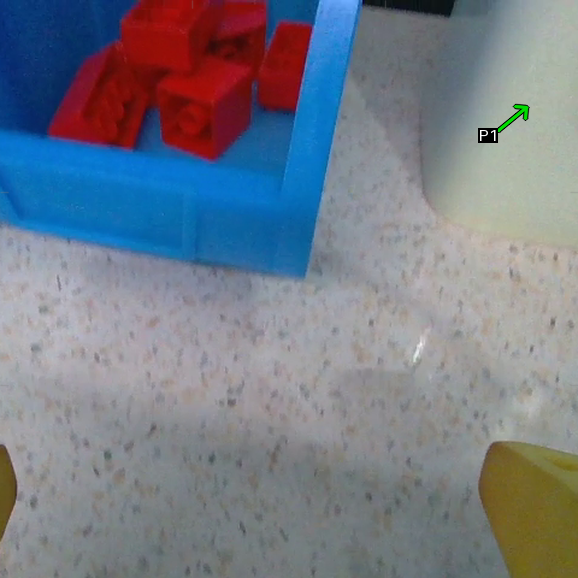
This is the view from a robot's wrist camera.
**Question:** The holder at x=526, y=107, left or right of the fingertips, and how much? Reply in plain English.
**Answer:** Should be 10.0 centimeters right.

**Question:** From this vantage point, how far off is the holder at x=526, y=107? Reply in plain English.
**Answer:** 16.5 centimeters or so.

